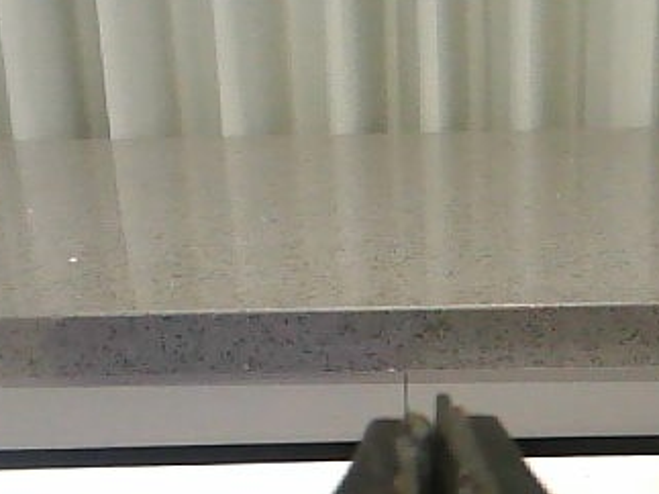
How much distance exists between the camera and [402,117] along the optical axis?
112.7cm

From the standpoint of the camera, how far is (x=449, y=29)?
108.1 cm

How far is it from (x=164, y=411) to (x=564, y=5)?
0.66 m

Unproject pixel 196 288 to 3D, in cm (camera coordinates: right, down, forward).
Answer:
(-8.2, 2.6, 63.4)

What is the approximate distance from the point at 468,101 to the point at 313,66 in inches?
6.95

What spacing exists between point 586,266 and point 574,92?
1.655ft

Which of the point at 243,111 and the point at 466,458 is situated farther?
the point at 243,111

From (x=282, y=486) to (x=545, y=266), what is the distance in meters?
0.21

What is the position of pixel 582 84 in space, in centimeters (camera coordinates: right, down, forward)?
(27.7, -17.8, 107.9)

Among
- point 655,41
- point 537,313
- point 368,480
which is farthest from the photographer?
point 655,41

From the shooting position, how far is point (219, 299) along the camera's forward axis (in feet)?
2.01

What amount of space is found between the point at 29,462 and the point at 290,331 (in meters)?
0.19

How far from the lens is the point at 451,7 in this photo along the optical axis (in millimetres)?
1074

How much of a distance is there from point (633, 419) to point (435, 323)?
13.5cm

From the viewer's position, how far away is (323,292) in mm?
609

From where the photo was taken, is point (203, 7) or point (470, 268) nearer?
point (470, 268)

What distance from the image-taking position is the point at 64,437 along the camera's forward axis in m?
0.63

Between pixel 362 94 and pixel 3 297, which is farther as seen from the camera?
pixel 362 94

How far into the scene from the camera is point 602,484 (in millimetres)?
554

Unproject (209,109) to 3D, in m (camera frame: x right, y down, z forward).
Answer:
(-0.136, -0.157, 1.161)

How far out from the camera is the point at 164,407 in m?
0.61

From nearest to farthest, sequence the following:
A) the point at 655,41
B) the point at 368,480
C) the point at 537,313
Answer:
the point at 368,480 < the point at 537,313 < the point at 655,41

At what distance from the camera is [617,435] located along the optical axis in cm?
59.0
